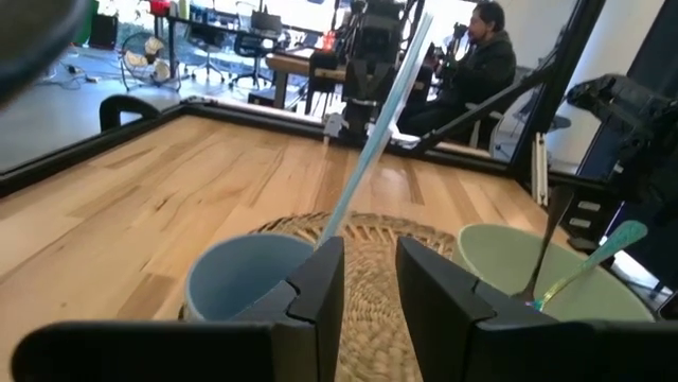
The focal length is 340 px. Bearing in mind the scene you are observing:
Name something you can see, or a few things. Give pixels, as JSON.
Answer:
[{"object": "person", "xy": [482, 58]}, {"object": "light blue stick", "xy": [377, 138]}]

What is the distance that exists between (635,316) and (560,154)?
3.93 metres

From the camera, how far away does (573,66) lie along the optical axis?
24.77 inches

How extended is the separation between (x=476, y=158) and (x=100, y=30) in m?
4.89

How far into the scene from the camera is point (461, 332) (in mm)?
62

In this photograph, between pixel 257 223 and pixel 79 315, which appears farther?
pixel 257 223

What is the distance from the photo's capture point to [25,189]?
389 millimetres

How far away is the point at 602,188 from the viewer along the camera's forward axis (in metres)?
0.73

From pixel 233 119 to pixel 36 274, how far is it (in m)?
0.51

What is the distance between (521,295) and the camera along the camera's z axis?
30.4cm

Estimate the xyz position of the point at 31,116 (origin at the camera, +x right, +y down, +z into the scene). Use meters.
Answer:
(-2.423, -0.611, 2.654)

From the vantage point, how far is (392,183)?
605 mm

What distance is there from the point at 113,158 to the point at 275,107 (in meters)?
1.65

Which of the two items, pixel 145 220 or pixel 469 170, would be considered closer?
pixel 145 220

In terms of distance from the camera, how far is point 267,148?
2.124ft

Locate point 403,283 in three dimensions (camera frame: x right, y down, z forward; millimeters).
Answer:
(18, 25, 97)

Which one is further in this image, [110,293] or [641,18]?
[641,18]

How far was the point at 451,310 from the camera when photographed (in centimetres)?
6.6
